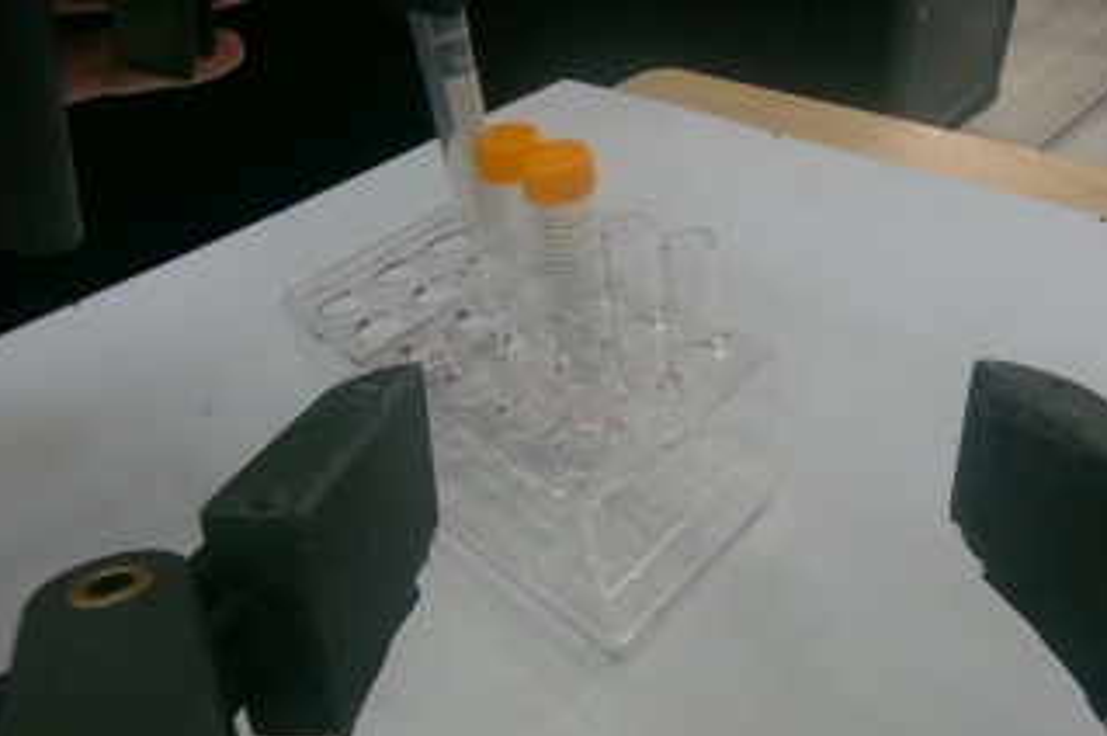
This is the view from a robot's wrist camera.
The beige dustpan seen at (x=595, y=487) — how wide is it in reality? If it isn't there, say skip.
skip

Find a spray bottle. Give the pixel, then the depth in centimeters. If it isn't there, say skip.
skip

